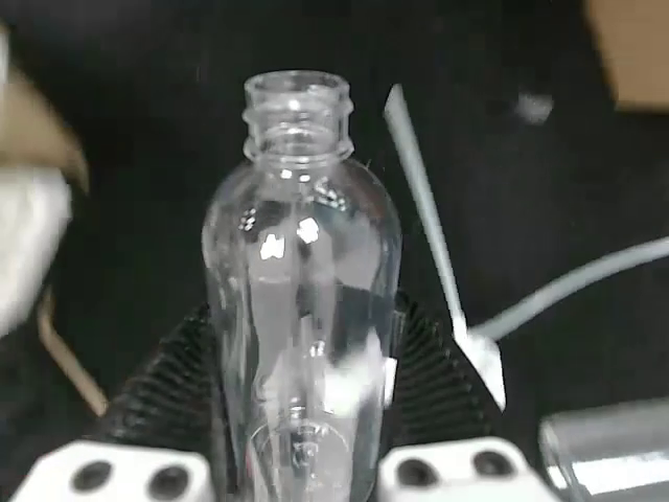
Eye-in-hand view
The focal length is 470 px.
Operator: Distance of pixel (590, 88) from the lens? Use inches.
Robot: Estimated at 6.5 in.
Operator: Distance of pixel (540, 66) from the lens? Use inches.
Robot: It's 6.4 in away.
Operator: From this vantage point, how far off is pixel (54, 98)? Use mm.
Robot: The camera is 166 mm from pixel (54, 98).
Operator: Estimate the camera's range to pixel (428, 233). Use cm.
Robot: I'd estimate 17.6 cm.
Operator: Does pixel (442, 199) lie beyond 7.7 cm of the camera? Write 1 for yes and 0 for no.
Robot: 1
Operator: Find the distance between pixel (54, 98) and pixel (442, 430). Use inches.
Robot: Around 6.5 in, point to point.
